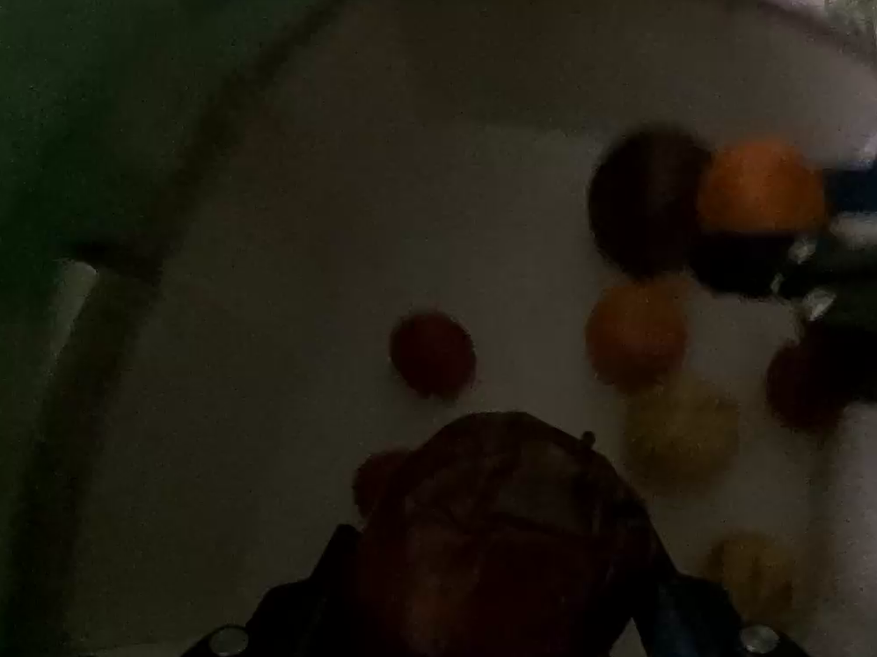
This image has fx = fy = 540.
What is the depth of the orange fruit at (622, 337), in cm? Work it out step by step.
True size ≈ 4.2 cm
Edges: (585, 342), (688, 330)
Size in the image = √((688 - 585)² + (342 - 330)²) = 104 px
Distance from the camera = focal length × true size / size in the image = 540 × 4.2 / 104 = 21.8 cm
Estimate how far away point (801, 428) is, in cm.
20.7
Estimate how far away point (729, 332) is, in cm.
22.6
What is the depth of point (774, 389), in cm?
20.7
